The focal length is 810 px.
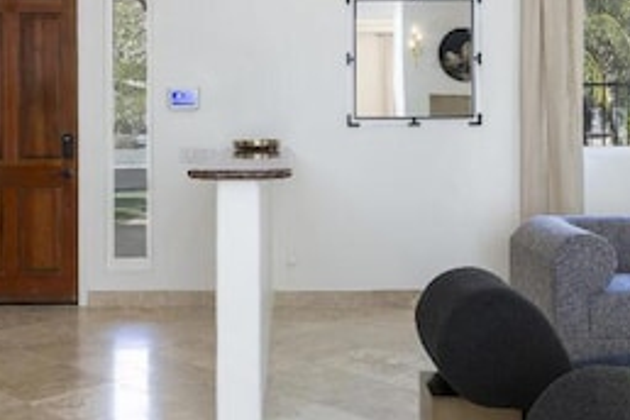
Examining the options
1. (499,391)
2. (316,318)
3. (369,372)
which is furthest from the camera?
(316,318)

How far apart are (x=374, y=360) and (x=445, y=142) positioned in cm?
178

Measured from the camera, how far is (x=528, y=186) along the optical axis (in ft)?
17.7

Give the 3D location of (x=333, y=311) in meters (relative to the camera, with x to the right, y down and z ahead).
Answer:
(0.12, 0.66, 5.50)

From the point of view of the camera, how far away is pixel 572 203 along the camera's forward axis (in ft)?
17.7

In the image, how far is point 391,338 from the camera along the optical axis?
484 centimetres

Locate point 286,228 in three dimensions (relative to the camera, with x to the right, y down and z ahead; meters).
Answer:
(-0.20, 0.11, 5.58)

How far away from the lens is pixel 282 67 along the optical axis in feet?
17.9

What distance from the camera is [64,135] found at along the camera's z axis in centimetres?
546

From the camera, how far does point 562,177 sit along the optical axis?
213 inches

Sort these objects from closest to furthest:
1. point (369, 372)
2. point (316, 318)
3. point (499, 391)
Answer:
point (499, 391) → point (369, 372) → point (316, 318)

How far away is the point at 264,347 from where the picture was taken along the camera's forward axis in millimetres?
3755

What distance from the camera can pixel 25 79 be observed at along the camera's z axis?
213 inches

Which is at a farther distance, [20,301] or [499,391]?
[20,301]

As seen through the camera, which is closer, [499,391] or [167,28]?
[499,391]

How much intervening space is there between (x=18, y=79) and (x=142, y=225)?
4.32 feet

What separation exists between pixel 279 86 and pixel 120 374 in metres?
2.25

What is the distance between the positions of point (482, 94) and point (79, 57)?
9.09 feet

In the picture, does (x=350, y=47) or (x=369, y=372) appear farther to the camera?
(x=350, y=47)

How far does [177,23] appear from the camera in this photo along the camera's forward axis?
541 centimetres

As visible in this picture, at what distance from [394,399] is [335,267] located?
1.88m

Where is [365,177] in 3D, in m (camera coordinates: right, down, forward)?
(0.34, -0.24, 5.55)

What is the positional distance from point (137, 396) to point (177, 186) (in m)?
2.02
